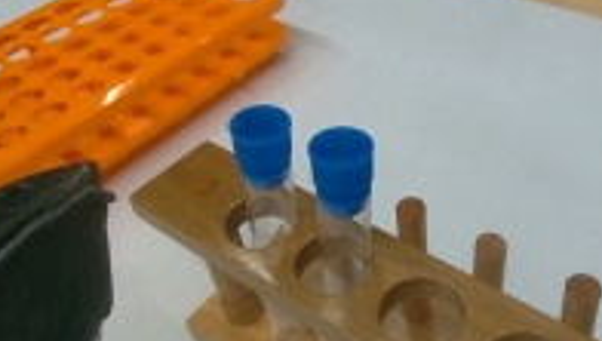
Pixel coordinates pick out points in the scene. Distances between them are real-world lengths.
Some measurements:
Question: The spot at pixel <287, 26> and the spot at pixel <351, 231>: distance?
Answer: It's about 0.308 m.

Question: Which is farther from the spot the photo was taken from, the spot at pixel <287, 26> or the spot at pixel <351, 231>?
Answer: Looks like the spot at pixel <287, 26>.

Question: What distance separates the spot at pixel <345, 290> from the spot at pixel <354, 314>?
Answer: I'd say 0.008 m.

